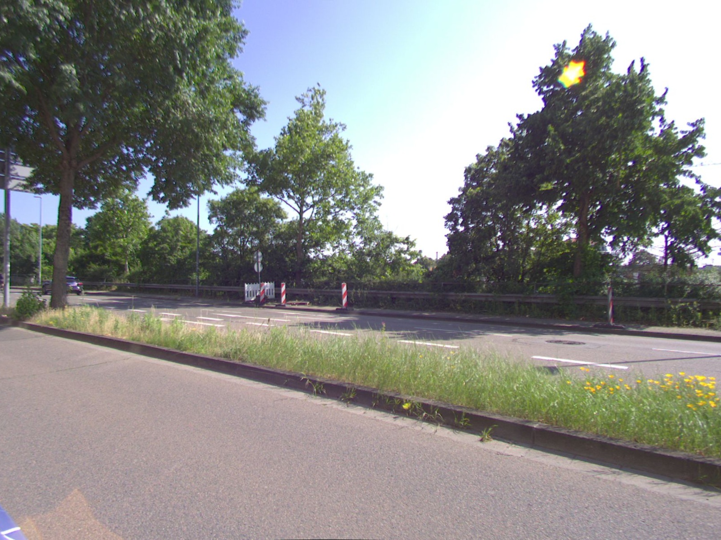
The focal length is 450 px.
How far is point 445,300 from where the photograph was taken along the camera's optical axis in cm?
1982

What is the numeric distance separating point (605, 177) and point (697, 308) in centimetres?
469

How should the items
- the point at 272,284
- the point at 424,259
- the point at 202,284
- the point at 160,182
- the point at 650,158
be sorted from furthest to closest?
the point at 202,284, the point at 272,284, the point at 424,259, the point at 160,182, the point at 650,158

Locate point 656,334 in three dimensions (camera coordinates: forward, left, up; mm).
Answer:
(12773, -7996, -1700)

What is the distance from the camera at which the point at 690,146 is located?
1538 centimetres

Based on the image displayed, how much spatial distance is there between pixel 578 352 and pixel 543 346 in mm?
940

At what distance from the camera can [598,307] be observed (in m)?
16.1

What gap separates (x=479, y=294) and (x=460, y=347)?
376 inches

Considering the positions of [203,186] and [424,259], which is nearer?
[203,186]

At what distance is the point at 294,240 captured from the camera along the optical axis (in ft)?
96.4

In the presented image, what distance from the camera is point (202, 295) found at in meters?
35.7

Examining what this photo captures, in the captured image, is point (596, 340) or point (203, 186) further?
point (203, 186)

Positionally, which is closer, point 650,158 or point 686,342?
point 686,342

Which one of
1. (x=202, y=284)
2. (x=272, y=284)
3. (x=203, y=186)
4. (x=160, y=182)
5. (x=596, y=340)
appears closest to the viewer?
(x=596, y=340)

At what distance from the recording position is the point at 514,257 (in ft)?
66.2

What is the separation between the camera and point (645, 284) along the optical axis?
18455 millimetres

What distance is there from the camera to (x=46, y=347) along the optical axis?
29.6 ft

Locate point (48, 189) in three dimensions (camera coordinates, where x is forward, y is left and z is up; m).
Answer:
(16.82, 12.23, 3.06)

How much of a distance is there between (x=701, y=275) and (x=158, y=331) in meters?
16.5

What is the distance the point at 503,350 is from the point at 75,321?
33.8 feet

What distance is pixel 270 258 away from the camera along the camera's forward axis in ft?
91.3

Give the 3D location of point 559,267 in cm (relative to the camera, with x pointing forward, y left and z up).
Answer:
(1881, -803, 11)

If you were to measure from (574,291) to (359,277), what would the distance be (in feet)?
38.8
